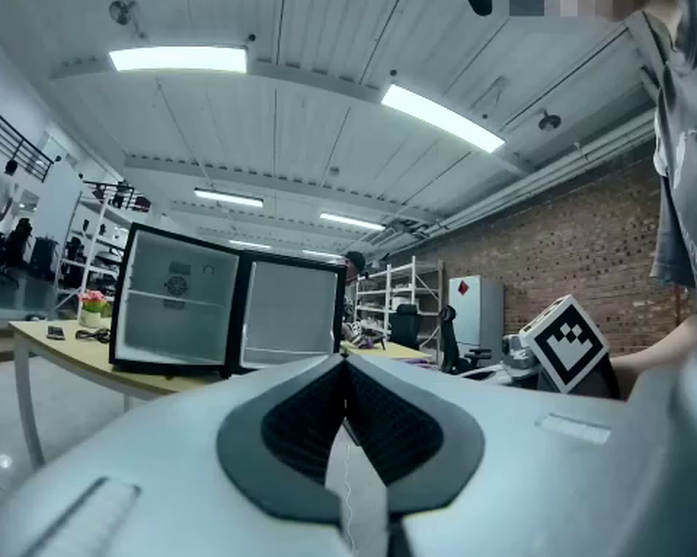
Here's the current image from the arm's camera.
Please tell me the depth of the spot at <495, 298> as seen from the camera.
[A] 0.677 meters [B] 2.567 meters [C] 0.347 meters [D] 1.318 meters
B
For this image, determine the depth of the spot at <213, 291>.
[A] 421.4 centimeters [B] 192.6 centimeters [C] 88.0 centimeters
C
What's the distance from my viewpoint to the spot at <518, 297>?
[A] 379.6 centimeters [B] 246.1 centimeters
B
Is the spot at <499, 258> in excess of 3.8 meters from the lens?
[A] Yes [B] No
B
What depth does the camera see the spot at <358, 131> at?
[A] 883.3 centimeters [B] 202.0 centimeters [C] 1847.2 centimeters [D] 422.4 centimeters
B
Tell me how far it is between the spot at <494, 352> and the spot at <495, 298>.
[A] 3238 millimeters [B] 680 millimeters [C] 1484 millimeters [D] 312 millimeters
B
